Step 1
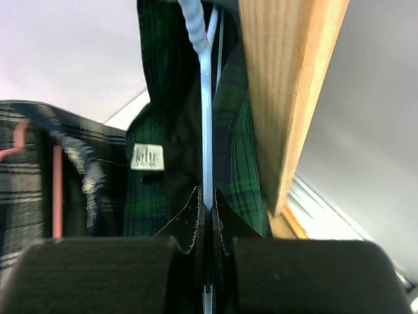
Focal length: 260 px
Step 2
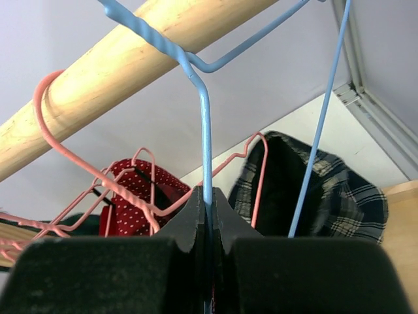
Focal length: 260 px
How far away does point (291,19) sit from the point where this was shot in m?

0.558

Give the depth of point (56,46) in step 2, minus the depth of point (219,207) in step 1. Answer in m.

0.398

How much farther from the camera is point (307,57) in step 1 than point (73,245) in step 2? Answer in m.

0.061

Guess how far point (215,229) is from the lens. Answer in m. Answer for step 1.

0.086

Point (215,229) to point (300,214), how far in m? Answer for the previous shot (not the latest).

0.499

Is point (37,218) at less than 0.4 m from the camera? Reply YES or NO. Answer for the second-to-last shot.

YES

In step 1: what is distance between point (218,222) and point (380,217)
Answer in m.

0.401

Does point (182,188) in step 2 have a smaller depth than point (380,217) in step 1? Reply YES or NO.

NO

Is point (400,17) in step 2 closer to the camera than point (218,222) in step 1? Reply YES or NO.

NO

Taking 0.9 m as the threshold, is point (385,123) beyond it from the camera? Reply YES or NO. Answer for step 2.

NO

